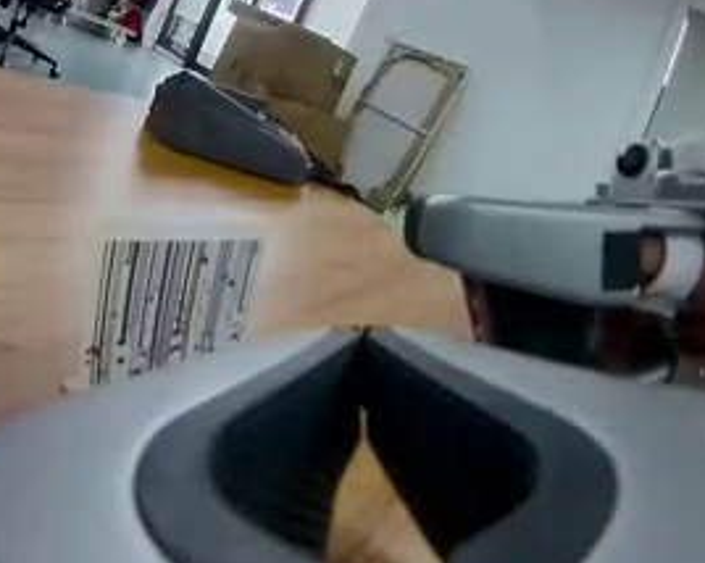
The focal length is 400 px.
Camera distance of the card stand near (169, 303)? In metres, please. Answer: 0.184 metres
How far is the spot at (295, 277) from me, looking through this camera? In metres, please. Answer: 0.493 metres
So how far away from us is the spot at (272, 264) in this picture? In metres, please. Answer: 0.489 metres
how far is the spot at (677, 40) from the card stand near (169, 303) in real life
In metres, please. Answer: 3.183 metres
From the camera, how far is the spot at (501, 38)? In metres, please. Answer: 2.374 metres
